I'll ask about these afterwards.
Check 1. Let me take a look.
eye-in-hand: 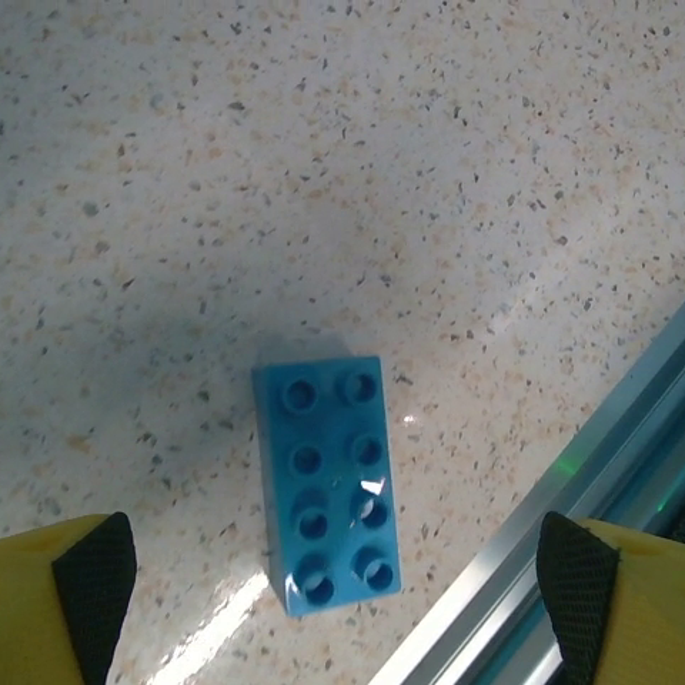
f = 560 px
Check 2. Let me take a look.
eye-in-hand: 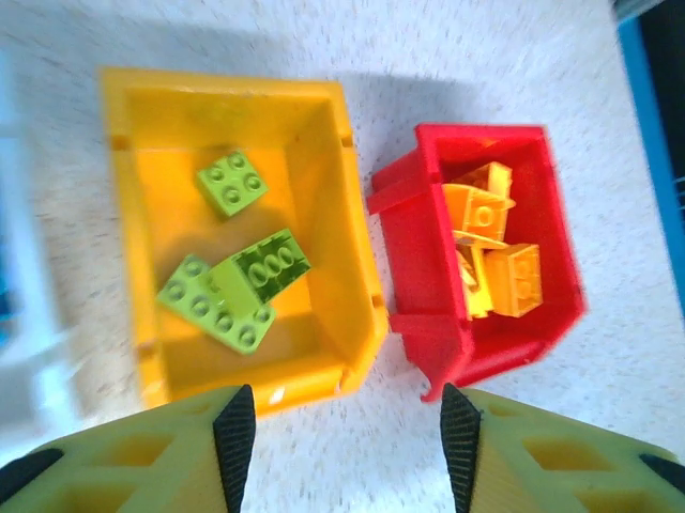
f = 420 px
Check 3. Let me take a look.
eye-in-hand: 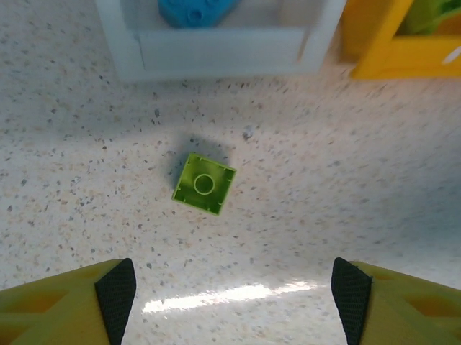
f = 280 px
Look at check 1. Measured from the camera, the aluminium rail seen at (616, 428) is 7.7 inches away.
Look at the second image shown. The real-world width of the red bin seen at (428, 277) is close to 5.2 inches.
